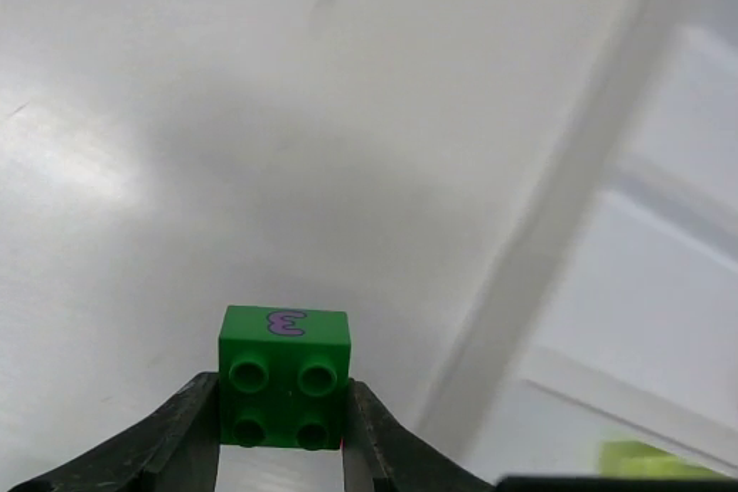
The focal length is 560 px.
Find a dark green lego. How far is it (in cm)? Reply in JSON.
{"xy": [285, 357], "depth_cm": 13.3}
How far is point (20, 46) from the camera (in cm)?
20.7
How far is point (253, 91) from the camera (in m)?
0.229
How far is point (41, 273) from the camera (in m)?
0.228
